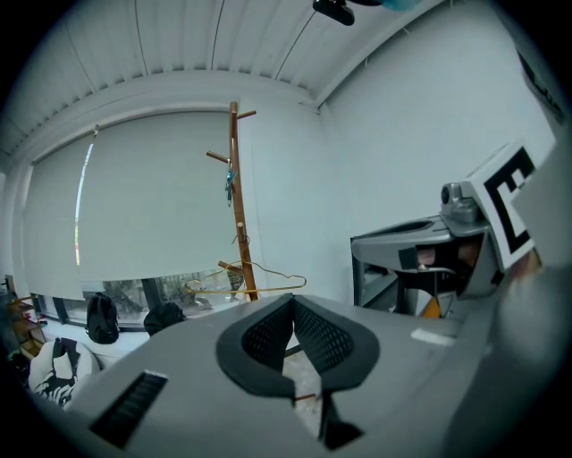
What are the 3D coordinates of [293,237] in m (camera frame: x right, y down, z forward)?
(0.052, 0.072, 1.100)

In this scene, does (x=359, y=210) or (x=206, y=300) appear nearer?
(x=206, y=300)

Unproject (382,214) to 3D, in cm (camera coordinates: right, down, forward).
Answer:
(83.4, -12.7, 103.1)

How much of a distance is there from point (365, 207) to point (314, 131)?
1000mm

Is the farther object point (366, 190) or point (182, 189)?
point (366, 190)

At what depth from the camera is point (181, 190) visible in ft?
3.06

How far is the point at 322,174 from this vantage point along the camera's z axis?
1.29 metres

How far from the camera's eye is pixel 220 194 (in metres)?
1.07

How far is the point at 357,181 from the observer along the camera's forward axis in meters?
1.20

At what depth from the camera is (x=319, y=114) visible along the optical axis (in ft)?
4.54

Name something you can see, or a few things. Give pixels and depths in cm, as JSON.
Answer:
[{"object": "stand", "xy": [237, 197], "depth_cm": 42.1}]

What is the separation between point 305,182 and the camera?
119.5 centimetres

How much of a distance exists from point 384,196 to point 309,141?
0.92 meters

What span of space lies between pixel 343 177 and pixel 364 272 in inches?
38.09

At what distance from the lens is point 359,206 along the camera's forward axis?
1211 millimetres

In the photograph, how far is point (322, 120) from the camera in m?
1.38

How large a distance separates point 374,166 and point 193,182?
1589 mm
